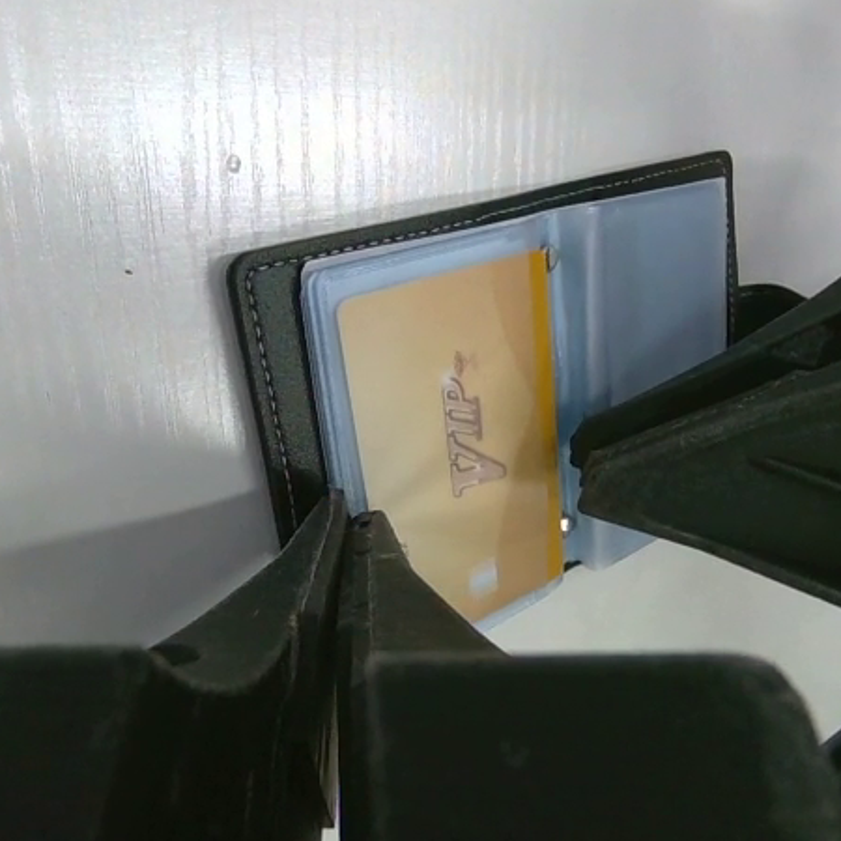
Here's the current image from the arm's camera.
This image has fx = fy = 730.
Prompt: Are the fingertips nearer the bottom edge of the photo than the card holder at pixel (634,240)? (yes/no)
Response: Yes

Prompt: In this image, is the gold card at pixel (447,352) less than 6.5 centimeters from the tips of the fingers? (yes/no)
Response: Yes

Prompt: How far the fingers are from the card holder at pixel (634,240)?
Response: Approximately 10.3 centimeters

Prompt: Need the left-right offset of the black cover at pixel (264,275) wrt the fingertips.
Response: 1.6 centimeters left

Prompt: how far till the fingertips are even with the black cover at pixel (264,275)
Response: Approximately 2.7 centimeters

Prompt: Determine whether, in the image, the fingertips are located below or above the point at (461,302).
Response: Below

